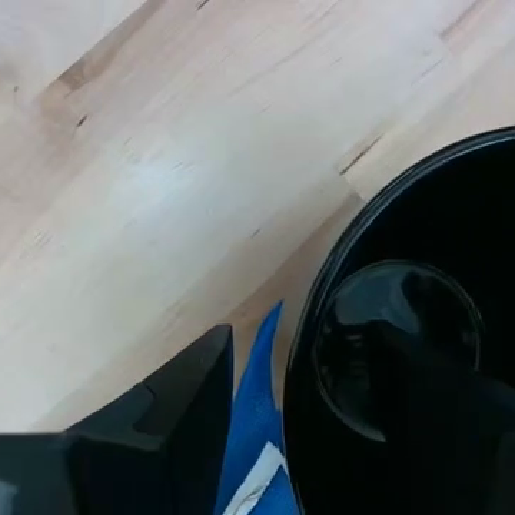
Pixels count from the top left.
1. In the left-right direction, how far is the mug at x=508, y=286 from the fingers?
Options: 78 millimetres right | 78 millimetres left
78 millimetres right
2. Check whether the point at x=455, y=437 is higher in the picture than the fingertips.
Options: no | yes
no
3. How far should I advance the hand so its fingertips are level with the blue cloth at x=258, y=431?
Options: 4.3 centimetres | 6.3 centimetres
4.3 centimetres
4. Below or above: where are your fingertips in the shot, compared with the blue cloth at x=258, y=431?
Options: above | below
above
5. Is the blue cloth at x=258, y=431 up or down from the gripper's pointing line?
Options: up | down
down
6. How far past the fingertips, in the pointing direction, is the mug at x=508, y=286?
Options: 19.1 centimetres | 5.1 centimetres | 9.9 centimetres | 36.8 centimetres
5.1 centimetres
